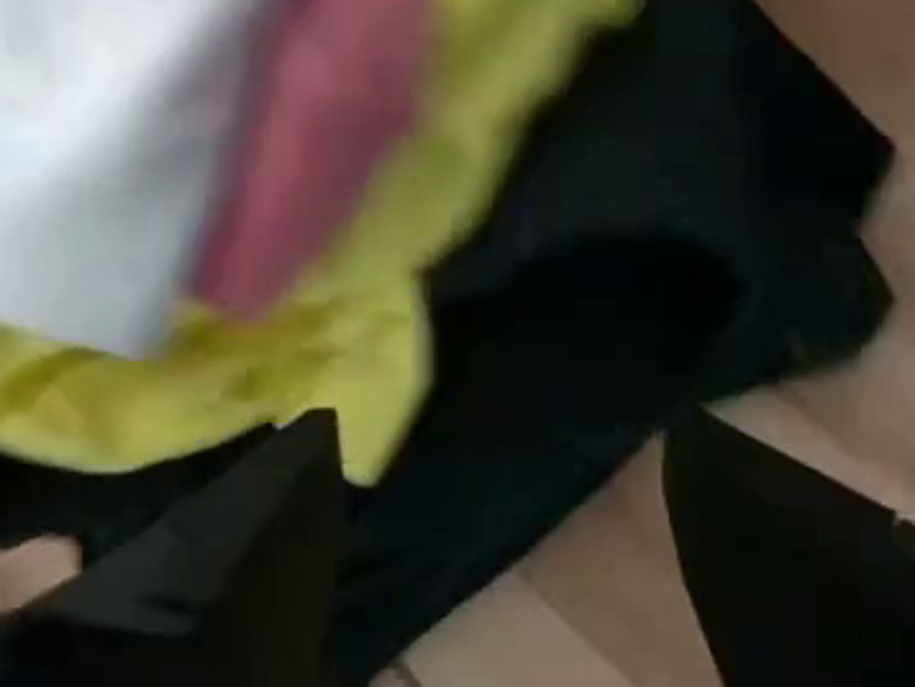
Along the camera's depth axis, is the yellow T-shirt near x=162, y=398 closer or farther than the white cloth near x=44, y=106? Farther
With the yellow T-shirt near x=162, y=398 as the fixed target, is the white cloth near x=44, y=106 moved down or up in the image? Down
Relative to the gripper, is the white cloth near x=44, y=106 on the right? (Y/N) N
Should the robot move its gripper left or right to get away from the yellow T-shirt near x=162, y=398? Right
